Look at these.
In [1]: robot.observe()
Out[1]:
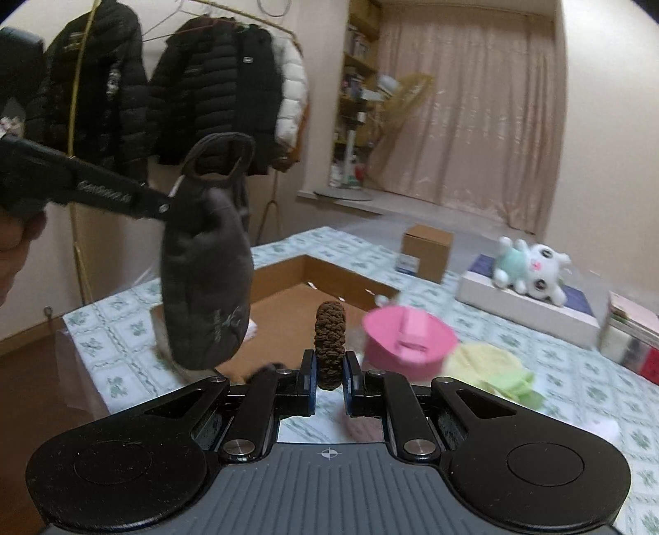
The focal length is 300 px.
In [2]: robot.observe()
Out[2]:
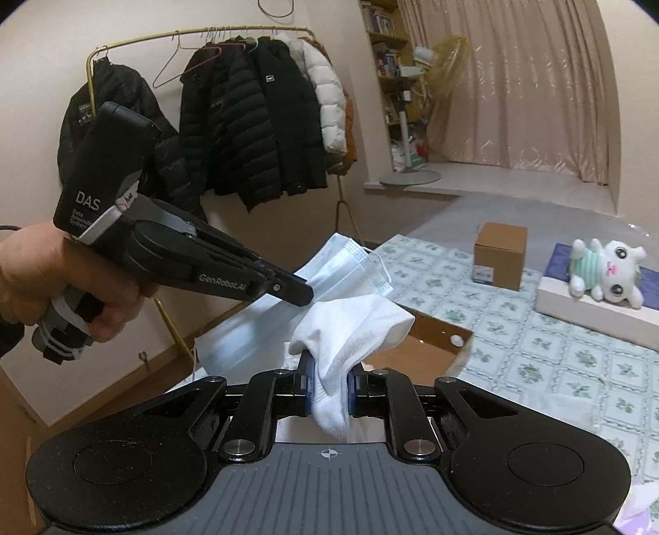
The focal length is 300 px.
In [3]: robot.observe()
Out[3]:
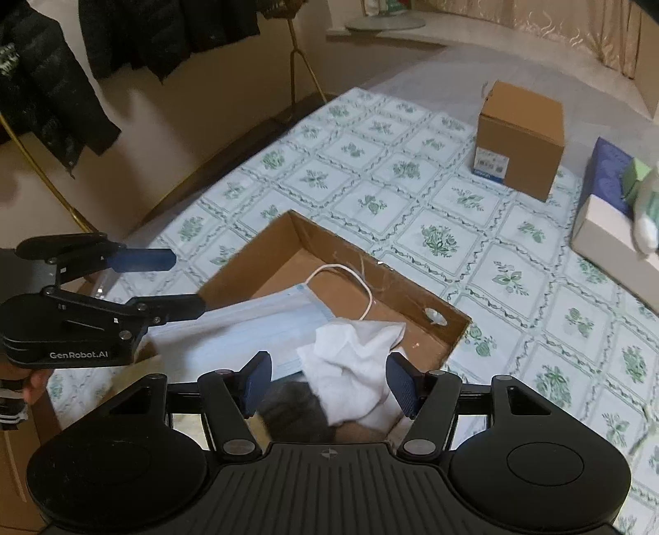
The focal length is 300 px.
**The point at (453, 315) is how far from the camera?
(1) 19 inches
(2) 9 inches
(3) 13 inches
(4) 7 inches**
2

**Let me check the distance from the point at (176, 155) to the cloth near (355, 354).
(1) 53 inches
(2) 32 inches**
1

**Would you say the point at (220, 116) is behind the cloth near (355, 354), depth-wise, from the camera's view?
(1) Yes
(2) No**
1

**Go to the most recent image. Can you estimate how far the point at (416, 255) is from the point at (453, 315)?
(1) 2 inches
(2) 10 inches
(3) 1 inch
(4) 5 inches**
4

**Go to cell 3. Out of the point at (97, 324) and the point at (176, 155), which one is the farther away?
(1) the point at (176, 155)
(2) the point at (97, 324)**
1

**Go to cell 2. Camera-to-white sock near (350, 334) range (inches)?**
5 inches

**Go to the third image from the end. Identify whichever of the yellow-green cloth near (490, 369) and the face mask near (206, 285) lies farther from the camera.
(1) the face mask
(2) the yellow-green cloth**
2

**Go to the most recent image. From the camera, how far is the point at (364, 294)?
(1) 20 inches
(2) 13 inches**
2

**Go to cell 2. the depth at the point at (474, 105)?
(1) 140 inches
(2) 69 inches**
2

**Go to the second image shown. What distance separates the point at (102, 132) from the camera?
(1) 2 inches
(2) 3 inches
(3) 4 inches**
3

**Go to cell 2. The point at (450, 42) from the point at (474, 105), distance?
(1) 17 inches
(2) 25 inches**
2

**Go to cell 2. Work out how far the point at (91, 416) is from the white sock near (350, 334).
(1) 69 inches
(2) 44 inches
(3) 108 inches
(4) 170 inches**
1

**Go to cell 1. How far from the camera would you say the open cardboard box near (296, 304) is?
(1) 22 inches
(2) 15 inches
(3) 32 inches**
1

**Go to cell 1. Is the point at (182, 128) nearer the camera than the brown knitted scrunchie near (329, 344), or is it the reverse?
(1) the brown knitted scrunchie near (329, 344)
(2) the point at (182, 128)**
1

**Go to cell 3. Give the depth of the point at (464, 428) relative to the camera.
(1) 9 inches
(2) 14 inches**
1

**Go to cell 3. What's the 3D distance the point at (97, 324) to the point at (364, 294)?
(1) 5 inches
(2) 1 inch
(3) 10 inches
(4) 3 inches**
3

